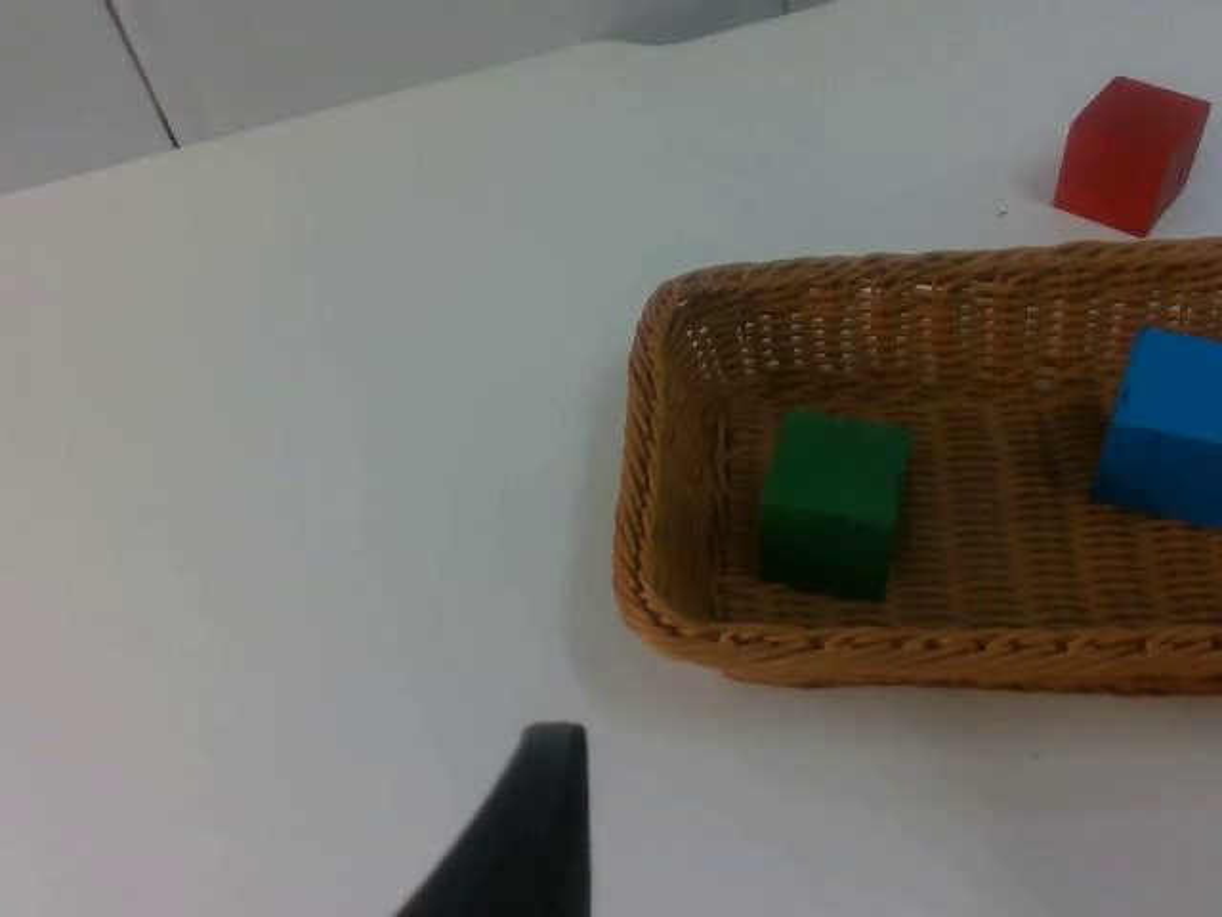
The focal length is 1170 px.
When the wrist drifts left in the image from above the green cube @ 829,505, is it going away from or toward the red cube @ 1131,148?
Away from.

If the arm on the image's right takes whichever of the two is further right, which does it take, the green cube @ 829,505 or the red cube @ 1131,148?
The red cube.

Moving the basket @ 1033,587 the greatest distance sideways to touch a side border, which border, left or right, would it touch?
Left.

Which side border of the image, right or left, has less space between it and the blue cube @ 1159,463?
Right.

